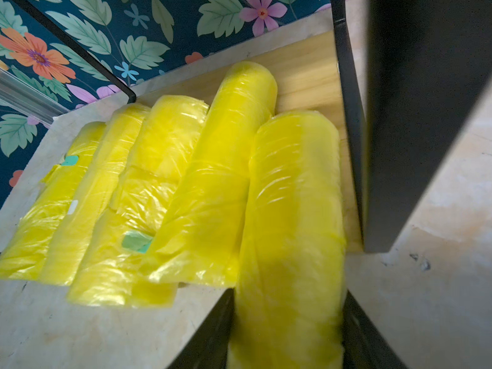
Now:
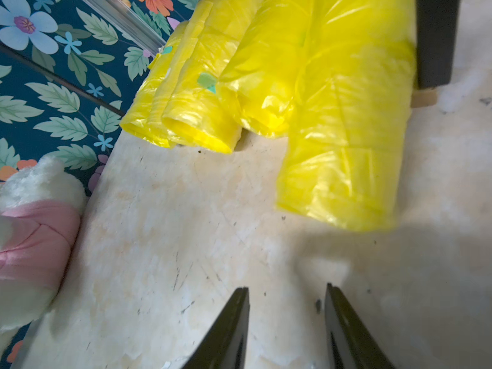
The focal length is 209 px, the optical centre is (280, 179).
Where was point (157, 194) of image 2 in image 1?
[53, 352]
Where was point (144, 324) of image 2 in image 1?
out of view
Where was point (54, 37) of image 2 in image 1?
out of view
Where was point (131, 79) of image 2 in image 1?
[7, 155]
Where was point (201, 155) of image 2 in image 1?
hidden
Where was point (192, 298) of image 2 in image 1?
out of view
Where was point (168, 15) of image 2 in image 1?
[67, 82]
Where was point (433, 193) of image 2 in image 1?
hidden
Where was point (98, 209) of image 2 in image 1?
out of view
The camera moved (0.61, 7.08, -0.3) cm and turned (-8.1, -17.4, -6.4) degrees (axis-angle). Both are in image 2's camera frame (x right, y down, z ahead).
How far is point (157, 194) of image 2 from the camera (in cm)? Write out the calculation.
Same point in image 1: (53, 352)
Lens distortion: small, but non-square pixels can throw off triangulation
Depth by eye: about 24.5 cm
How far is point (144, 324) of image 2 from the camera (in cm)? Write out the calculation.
Same point in image 1: out of view, so can't triangulate
Depth by eye: about 17.7 cm
